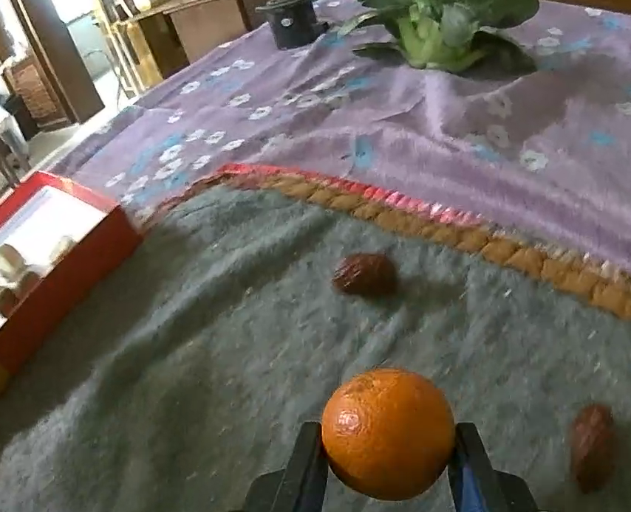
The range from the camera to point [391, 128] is 26.2cm.
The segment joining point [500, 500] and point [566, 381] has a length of 8.7cm.
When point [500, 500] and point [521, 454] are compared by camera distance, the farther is point [521, 454].
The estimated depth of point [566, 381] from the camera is 14.0cm.
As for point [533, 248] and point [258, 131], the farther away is point [258, 131].
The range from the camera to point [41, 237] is 34.6cm.
